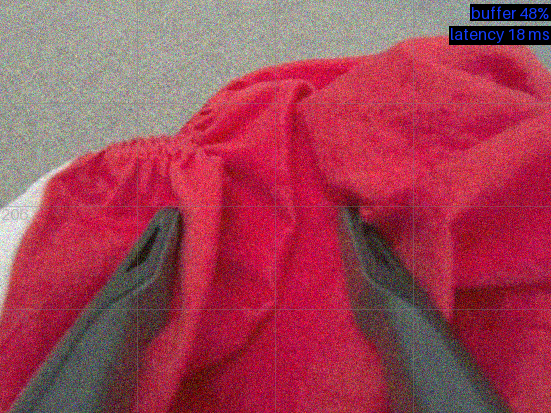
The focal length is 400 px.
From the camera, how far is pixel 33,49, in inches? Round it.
9
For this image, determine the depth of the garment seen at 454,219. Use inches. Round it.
3
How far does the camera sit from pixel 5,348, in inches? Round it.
3
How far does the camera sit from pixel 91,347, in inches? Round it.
3
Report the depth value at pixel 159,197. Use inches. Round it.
4
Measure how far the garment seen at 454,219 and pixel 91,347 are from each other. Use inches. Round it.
3
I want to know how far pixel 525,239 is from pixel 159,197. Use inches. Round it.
3
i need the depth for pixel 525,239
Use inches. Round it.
3
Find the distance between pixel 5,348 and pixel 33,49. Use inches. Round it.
8
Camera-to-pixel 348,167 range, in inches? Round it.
4
